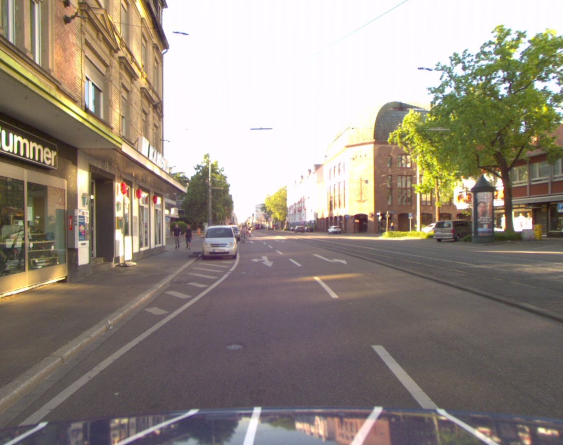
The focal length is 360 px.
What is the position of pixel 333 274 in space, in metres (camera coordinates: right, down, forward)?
(1.64, 1.69, 11.77)

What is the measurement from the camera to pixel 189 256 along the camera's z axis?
18561mm

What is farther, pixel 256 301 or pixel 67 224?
pixel 67 224

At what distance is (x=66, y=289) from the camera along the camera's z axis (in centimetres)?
884

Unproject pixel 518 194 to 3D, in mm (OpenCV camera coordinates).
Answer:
(23479, -2814, 37598)

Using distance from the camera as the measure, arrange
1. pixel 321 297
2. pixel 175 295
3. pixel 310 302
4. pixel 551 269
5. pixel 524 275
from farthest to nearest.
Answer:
pixel 551 269 → pixel 524 275 → pixel 175 295 → pixel 321 297 → pixel 310 302

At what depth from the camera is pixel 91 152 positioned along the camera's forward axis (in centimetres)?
957

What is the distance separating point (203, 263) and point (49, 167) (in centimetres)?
895

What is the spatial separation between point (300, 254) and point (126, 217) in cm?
929

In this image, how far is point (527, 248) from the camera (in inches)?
973

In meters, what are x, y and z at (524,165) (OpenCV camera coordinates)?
(23.71, -5.53, 37.04)

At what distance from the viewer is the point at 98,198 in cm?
1243

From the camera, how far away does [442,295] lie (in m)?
8.07

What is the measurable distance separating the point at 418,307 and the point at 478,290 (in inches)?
88.7

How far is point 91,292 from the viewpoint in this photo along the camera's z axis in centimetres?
855

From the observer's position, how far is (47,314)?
6304 millimetres

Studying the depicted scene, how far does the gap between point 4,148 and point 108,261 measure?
268 inches

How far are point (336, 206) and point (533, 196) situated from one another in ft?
141

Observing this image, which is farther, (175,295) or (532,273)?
(532,273)

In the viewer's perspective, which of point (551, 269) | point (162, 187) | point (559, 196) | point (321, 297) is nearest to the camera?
point (321, 297)

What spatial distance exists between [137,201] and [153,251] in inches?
150

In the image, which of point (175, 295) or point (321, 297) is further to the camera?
point (175, 295)

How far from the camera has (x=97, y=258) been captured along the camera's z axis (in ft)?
40.7
